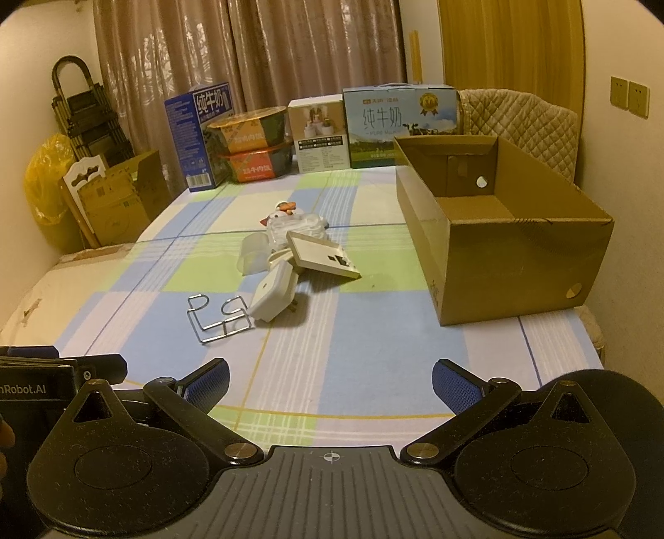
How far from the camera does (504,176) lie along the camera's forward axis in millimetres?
487

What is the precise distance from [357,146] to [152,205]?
3.330 ft

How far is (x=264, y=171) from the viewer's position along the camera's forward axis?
71.9cm

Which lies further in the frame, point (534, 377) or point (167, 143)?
point (167, 143)

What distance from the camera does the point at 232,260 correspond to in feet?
1.595

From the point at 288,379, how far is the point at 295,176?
57.2 cm

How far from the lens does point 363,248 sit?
1.511 feet

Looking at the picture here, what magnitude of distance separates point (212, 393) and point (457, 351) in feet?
0.847

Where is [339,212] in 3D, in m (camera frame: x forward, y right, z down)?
(0.555, 0.015, -0.135)

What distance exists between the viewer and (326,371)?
0.300m

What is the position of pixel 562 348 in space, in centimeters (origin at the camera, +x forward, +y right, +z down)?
(26.7, 25.3, 6.7)

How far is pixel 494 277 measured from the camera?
0.910 ft

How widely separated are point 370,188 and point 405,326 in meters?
0.381

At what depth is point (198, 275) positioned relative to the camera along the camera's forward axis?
18.26 inches

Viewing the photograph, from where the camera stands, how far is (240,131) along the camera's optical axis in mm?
637

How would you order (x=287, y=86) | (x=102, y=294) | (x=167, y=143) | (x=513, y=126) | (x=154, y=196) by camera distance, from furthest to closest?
(x=167, y=143)
(x=287, y=86)
(x=154, y=196)
(x=513, y=126)
(x=102, y=294)

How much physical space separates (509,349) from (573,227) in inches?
5.64

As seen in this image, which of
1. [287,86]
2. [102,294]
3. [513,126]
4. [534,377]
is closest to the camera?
[534,377]

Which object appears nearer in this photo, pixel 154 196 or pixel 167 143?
pixel 154 196

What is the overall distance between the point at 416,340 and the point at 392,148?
1.752ft

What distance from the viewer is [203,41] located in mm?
1190

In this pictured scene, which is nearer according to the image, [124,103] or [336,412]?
[336,412]

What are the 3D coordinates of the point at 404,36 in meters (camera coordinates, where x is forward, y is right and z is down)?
(1.107, 0.351, -1.206)
